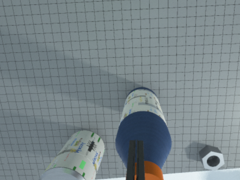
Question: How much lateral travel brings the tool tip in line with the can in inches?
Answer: left by 3

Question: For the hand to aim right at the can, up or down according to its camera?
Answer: down

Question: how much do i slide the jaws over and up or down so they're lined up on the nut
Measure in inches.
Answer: right by 6 / down by 6

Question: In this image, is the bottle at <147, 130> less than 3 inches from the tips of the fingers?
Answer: yes

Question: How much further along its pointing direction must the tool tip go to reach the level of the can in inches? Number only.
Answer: 3

